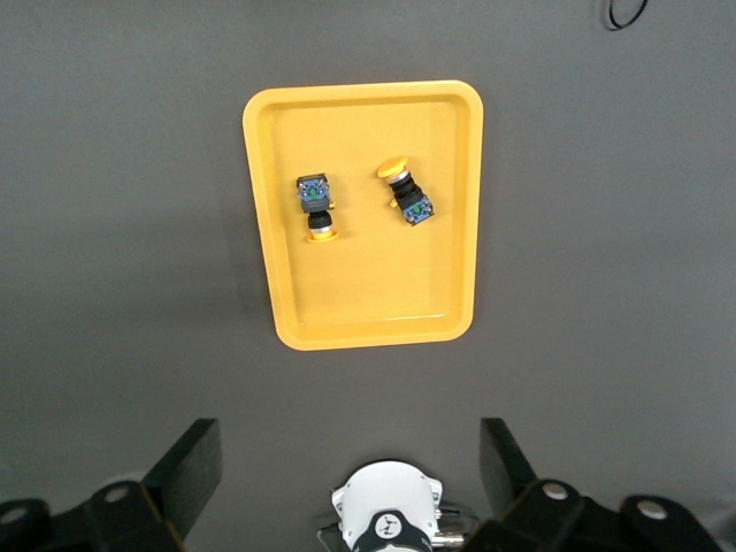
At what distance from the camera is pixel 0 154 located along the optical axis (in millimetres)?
512

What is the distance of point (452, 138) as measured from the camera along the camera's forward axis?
0.528 metres

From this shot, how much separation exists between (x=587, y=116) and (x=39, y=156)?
0.646 metres

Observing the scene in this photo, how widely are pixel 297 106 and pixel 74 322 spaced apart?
427mm

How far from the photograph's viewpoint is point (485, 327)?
2.103ft

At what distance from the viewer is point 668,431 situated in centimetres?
74.4

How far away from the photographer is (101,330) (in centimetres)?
61.4

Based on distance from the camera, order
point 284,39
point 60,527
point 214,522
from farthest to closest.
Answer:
point 214,522 → point 284,39 → point 60,527

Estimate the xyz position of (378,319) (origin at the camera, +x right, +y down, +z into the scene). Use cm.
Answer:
(1.1, 5.8, 62.7)

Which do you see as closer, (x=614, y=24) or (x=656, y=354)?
(x=614, y=24)

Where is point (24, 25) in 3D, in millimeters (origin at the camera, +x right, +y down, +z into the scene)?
(-360, -262, 461)

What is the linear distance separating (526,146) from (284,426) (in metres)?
0.535

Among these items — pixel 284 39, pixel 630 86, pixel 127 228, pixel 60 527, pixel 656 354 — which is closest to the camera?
pixel 60 527

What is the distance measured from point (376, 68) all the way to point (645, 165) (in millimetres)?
355

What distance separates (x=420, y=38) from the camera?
482 mm

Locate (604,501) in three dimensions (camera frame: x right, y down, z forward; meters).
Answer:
(0.429, 0.413, 0.811)

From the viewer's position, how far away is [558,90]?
0.511 meters

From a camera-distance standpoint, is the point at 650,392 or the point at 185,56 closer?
the point at 185,56

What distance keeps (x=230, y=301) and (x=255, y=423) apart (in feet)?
0.707

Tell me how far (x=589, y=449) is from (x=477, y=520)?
0.240m

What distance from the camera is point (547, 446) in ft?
2.447

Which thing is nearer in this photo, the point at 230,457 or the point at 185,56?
the point at 185,56

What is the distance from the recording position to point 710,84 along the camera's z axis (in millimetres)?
516
